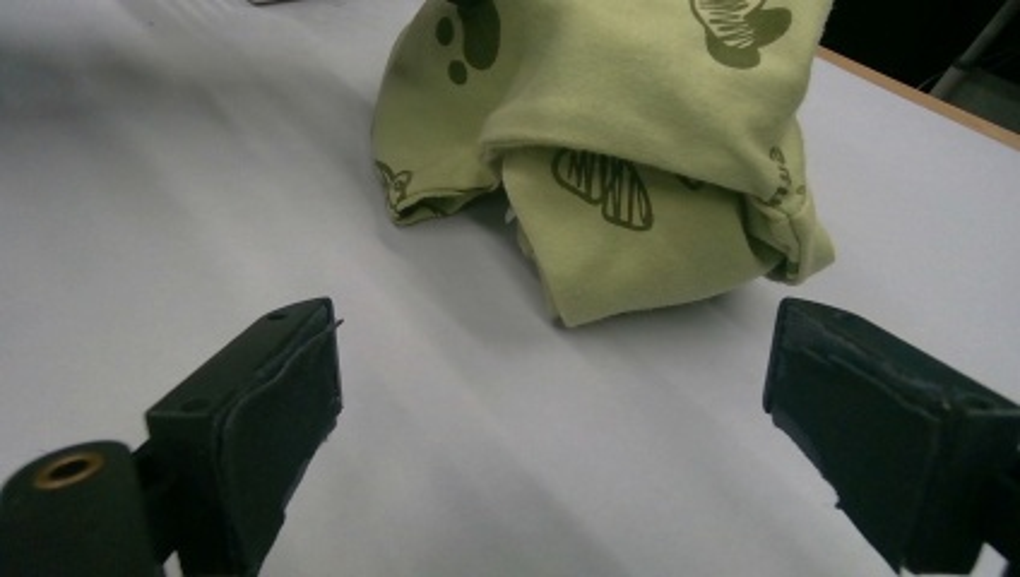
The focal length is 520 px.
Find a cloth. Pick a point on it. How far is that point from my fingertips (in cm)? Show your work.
Where the fingertips would meet: pixel (550, 328), depth: about 11.2 cm
Cloth: pixel (626, 133), depth: about 12.3 cm
Ahead = object depth - fingertip depth = 12.3 - 11.2 = 1.1 cm
Right of the fingertips: about 1.9 cm
Down from the fingertips: about -4.5 cm
Straight-line distance = sqrt(ahead^2 + right^2 + down^2) = sqrt(1.1^2 + 1.9^2 + (-4.5)^2) = 5.0 cm
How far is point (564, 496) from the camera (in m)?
0.129
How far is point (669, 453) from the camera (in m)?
0.141
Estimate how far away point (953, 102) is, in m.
1.372
